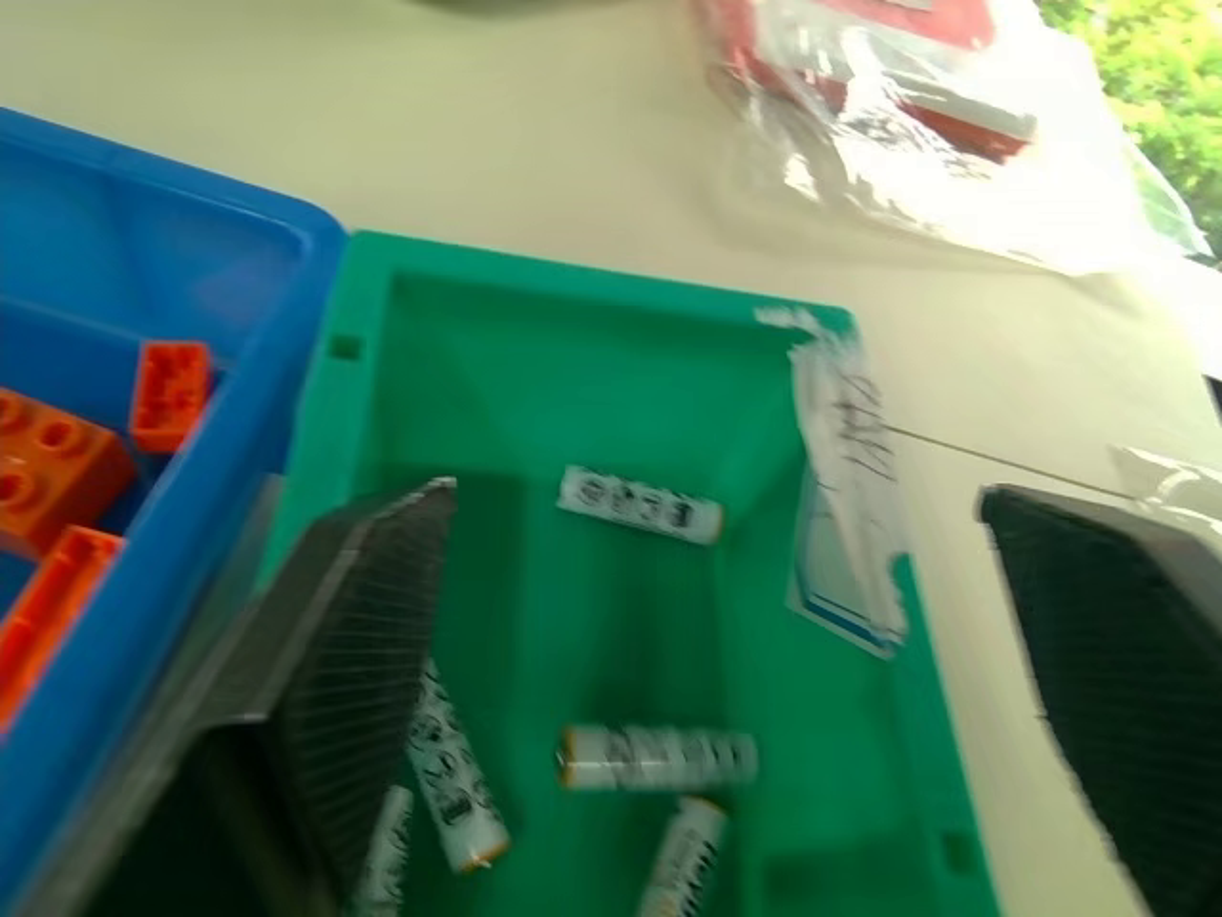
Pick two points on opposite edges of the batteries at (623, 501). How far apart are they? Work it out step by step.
Physical size: about 5.0 cm
Opposite edges: (560, 485), (721, 526)
Apparent size = sqrt((721 - 560)^2 + (526 - 485)^2) = 166 px
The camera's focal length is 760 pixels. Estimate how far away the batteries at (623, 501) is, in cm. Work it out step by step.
Depth = focal length * physical size / apparent size = 760 * 5.0 / 166 = 22.9 cm
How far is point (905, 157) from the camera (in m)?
0.358
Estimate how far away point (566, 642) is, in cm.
20.8
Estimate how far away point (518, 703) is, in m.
0.195
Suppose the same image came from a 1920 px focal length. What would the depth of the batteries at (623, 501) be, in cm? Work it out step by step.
Depth = focal length * physical size / apparent size = 1920 * 5.0 / 166 = 57.8 cm
